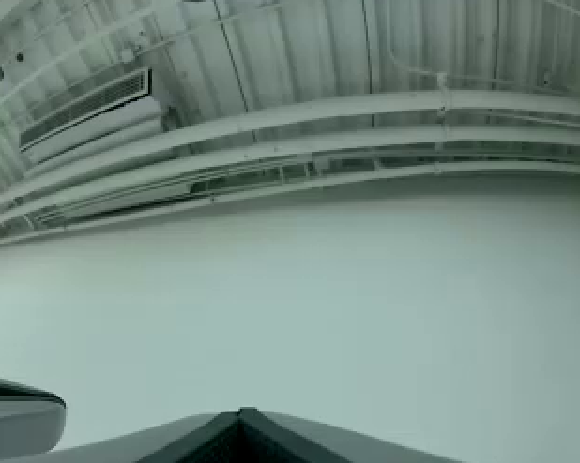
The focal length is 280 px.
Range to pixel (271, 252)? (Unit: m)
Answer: 1.33
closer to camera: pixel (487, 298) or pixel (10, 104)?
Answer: pixel (487, 298)
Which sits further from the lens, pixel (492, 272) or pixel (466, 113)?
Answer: pixel (466, 113)
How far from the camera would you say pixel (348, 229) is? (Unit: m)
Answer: 1.35
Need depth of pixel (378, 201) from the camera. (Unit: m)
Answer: 1.46
